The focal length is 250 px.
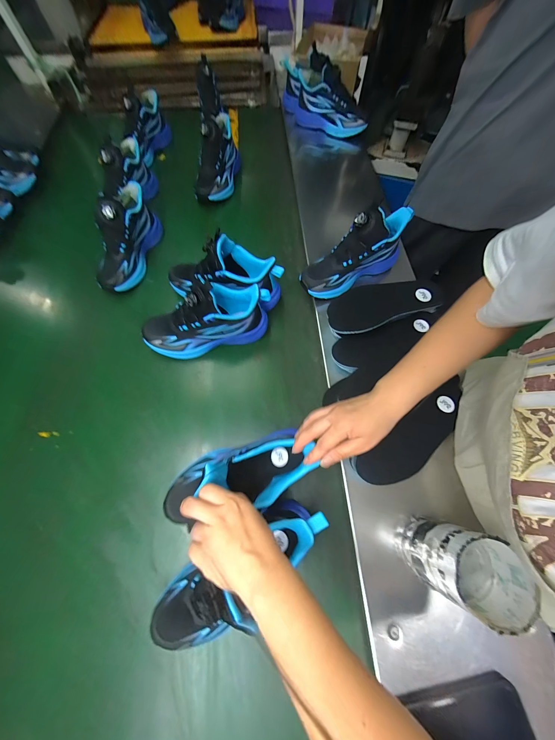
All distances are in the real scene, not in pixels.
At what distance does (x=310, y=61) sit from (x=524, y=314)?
1.139 m

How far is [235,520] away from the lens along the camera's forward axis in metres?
0.251

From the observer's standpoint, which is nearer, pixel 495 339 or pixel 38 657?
pixel 495 339

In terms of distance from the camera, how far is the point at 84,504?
1.365 ft

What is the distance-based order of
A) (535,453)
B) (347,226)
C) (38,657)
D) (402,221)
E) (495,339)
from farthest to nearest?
(347,226) → (402,221) → (38,657) → (495,339) → (535,453)

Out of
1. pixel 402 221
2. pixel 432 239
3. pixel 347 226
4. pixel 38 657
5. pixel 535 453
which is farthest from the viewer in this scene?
pixel 347 226

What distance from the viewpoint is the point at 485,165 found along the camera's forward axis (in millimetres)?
561

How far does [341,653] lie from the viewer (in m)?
0.186

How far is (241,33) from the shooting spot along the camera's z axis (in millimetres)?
1239

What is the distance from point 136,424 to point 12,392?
0.270 metres

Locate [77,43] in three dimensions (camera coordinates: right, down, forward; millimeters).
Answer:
(-851, -1388, 1073)

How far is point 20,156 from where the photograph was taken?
0.758 meters

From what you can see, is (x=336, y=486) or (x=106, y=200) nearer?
(x=336, y=486)

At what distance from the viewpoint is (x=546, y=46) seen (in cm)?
44.1

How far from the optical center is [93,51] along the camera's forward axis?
3.673 feet

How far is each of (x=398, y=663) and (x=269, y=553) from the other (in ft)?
0.899

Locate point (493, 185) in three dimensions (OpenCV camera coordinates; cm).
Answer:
(49.8, -42.6, 58.2)

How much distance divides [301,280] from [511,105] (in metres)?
0.538

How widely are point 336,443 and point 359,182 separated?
1.221 m

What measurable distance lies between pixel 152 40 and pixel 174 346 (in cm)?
148.7

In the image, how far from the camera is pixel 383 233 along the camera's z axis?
1.533 ft

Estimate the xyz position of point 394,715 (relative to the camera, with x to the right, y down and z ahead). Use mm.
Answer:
(78, 229, 167)
